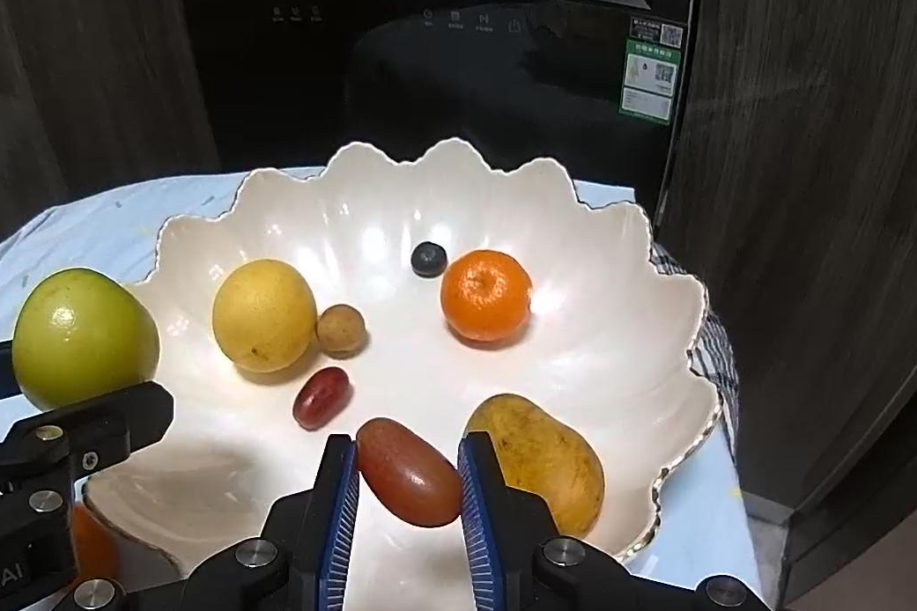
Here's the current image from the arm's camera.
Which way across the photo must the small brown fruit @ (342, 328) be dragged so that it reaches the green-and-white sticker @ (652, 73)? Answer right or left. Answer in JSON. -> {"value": "right"}
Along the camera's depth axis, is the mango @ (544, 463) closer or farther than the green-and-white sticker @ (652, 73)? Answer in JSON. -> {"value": "closer"}
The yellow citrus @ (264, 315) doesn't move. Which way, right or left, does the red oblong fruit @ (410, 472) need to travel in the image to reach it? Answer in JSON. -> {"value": "left"}
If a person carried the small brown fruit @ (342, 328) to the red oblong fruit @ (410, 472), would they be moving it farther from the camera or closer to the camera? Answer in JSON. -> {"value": "closer"}
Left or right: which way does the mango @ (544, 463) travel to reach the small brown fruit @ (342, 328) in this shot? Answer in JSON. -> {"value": "left"}
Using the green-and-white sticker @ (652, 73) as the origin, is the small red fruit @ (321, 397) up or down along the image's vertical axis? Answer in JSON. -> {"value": "down"}
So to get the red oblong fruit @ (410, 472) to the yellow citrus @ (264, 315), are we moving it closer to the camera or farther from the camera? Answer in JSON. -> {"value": "farther"}
